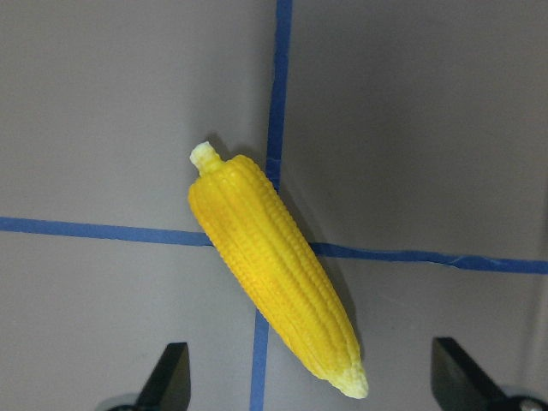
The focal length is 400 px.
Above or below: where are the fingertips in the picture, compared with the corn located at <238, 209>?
Below.
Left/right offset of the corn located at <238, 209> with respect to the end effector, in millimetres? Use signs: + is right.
-34
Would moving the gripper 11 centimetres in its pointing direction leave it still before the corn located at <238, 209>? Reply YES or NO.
NO.
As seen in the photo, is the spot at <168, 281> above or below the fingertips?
Above.
